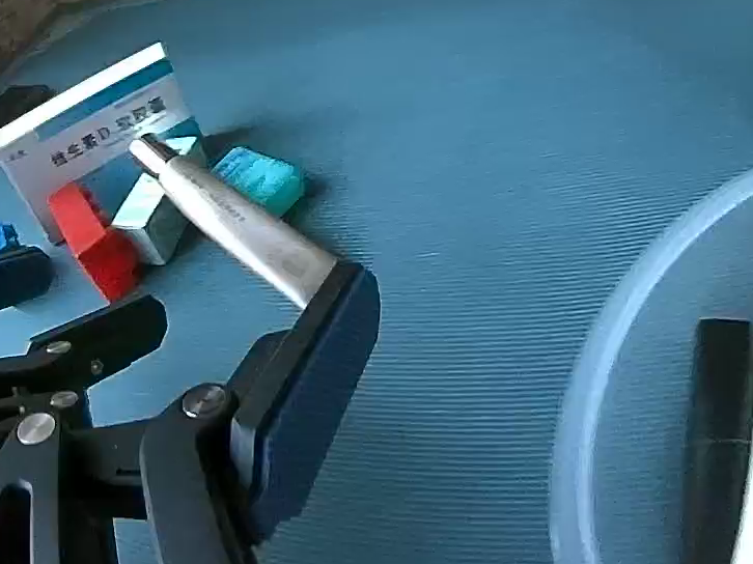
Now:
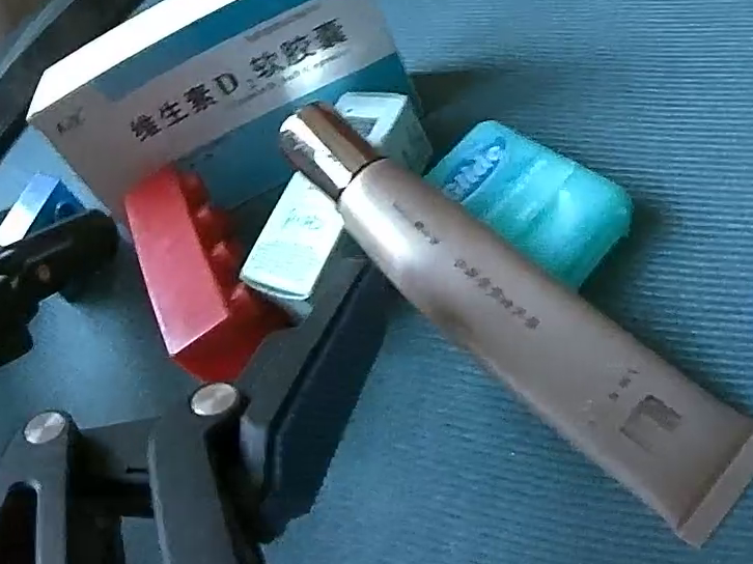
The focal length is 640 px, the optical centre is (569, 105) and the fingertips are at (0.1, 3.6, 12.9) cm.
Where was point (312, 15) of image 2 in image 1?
[148, 94]
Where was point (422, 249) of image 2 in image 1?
[196, 190]
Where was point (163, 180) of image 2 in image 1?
[71, 188]
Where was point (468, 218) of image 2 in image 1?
[223, 182]
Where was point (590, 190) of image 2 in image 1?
[280, 168]
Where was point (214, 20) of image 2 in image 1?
[96, 97]
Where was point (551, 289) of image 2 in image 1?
[261, 212]
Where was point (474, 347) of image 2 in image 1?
[219, 232]
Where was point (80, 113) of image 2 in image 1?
[23, 149]
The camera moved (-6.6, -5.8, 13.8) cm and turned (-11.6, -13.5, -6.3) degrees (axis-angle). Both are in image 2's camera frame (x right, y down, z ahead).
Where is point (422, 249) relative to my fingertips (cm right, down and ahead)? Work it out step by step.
In image 1: (196, 190)
Lens distortion: noticeable, but triangulation still works here
With the camera's turn undone = (196, 190) rotated by (11.6, 13.5, 6.3) degrees = (377, 28)
Parallax in y = 28 - 249 = -221 px
Pixels from centre = 28 - 105 = -77 px
Depth = (focal length * move down - pixels from centre * move ahead) / parallax = (640 * (-5.8) - (-77) * 13.8) / (-221) = (-3712 - (-1062.6)) / (-221) = -2649.4 / (-221) = 12.0 cm
Right of the camera = (x - centre x) * depth / focal length = (422 - 569) * 12.0 / 640 = -2.8 cm
Down from the camera = (y - centre y) * depth / focal length = (249 - 105) * 12.0 / 640 = 2.7 cm
Offset = (right, down, depth) - fingertips = (-2.8, 2.7, 12.0) - (0.1, 3.6, 12.9) = (-2.9, -0.9, -0.9) cm
Between the fingers? maybe
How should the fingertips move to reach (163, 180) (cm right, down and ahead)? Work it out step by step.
In image 1: (71, 188)
Lens distortion: noticeable, but triangulation still works here
With the camera's turn undone = (71, 188) rotated by (11.6, 13.5, 6.3) degrees = (280, 15)
Parallax in y = 15 - 180 = -165 px
Pixels from centre = 15 - 105 = -90 px
Depth = (focal length * move down - pixels from centre * move ahead) / parallax = (640 * (-5.8) - (-90) * 13.8) / (-165) = (-3712 - (-1242)) / (-165) = -2470 / (-165) = 15.0 cm
Right of the camera: about -11.2 cm
Down from the camera: about 2.1 cm
Offset = (right, down, depth) - fingertips = (-11.2, 2.1, 15.0) - (0.1, 3.6, 12.9) = (-11.3, -1.5, 2.1) cm
Between the fingers? no
